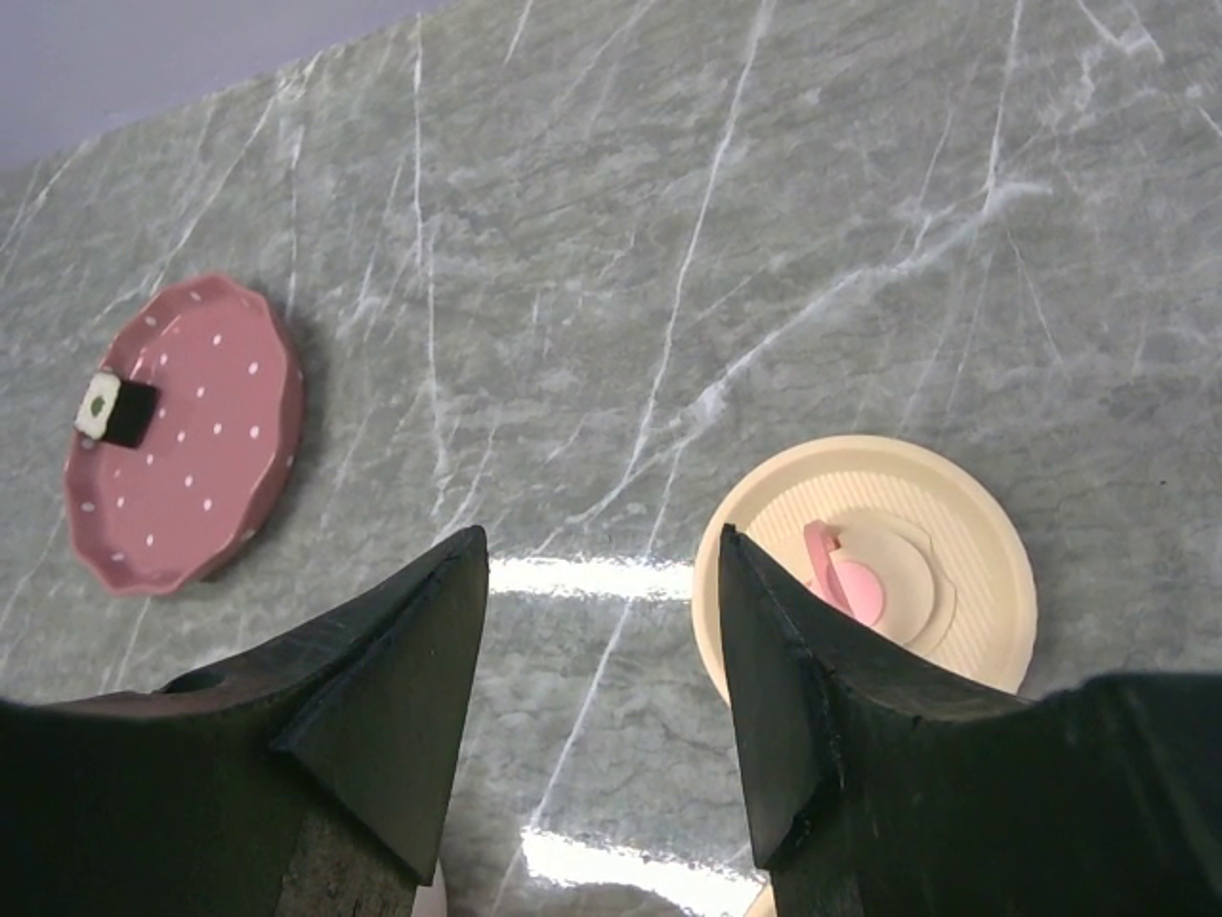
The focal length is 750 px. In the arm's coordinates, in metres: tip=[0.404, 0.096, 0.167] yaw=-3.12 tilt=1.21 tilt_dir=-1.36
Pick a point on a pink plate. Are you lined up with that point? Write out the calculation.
Pink plate: pixel (163, 511)
Spot straight below the gripper: (799, 608)
Offset right in the image ≈ -0.373 m
Offset up in the image ≈ 0.066 m
Image right, in the arm's axes = (cos(yaw), sin(yaw)) = (cos(-3.12), sin(-3.12)) = (-1.000, -0.022)
Image up, in the arm's axes = (-sin(yaw), cos(yaw)) = (0.022, -1.000)
Move = offset right × image right + offset up × image up = -0.373 × (-1.000, -0.022) + 0.066 × (0.022, -1.000) = (0.374, -0.058) m
New position = tip + move = (0.404, 0.096) + (0.374, -0.058) = (0.778, 0.038) m
Distance to move = √(0.374² + (-0.058)²) = 0.378 m
Lined up (within 0.02 m)? 0.378 ≥ 0.02, so no
